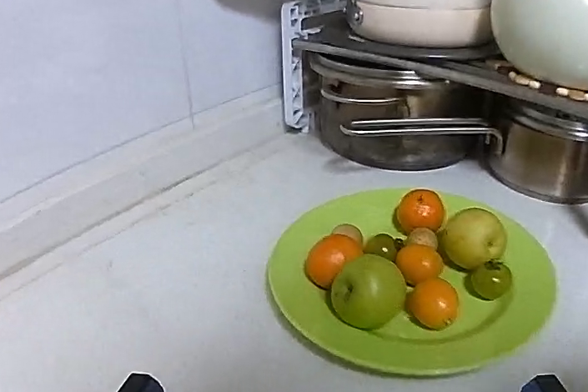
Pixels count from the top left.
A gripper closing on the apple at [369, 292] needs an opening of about 5 cm.
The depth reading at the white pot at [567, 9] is 36 cm.
